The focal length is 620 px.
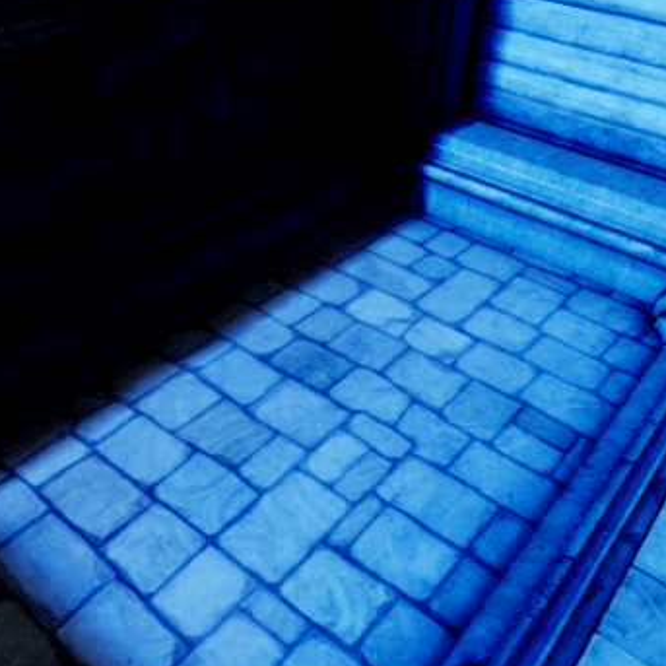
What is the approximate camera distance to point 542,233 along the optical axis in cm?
446

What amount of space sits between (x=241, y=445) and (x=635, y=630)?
6.32 ft

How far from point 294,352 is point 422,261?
135 cm

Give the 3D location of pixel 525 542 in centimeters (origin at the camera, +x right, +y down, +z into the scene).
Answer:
(87, 95, 266)

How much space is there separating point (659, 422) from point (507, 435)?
738 millimetres

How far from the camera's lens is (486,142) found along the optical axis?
15.7 feet

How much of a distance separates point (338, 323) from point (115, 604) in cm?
209

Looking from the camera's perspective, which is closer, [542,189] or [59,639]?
[59,639]

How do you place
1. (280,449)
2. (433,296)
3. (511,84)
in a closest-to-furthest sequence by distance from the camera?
(280,449), (433,296), (511,84)

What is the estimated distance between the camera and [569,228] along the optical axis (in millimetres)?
4271

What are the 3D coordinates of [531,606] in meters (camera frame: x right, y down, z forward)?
(0.76, 1.05, 2.23)

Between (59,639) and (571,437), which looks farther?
(571,437)

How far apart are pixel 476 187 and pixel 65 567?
3.62 m

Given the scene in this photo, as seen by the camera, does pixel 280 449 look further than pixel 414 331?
No

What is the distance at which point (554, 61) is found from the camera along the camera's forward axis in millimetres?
4666

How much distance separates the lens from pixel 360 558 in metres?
2.63

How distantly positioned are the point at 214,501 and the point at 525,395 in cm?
179

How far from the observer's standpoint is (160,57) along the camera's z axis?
365 cm

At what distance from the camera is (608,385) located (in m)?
3.51

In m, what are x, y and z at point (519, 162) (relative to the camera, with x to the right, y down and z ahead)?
(1.34, -1.19, 4.56)

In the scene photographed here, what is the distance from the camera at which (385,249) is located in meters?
4.61

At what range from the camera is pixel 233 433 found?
3.17 meters

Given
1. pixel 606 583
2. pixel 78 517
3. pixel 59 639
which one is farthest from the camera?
pixel 78 517
